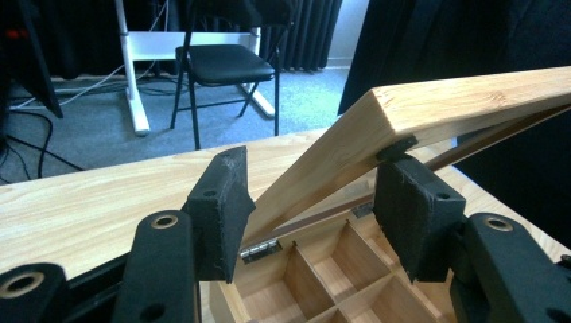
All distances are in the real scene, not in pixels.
What distance separates the point at <93, 62> from the point at <55, 259>? No need to be exact.
1.8 m

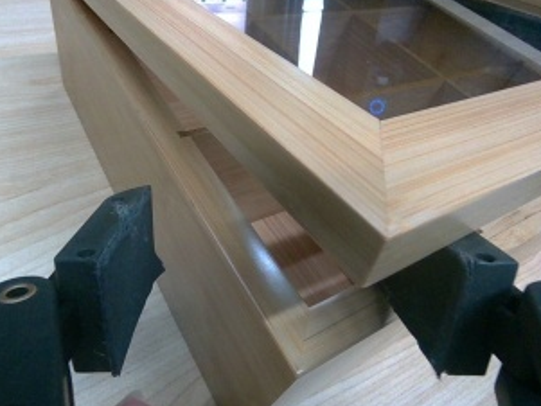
What distance separates the point at <211, 273> from the point at <9, 85>? No need to be exact.
0.2 m

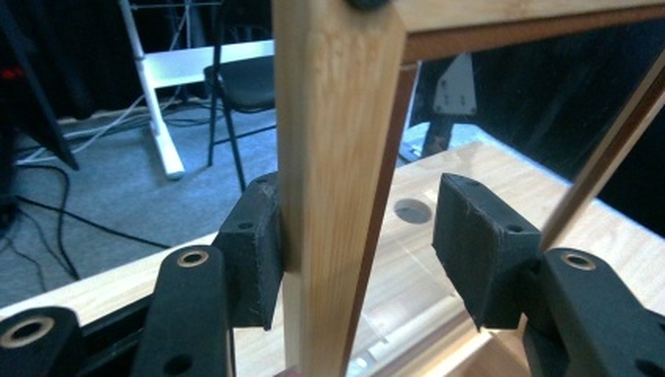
What distance separates the point at <134, 269> from the point at <579, 231>? No need to be exact.
0.5 m

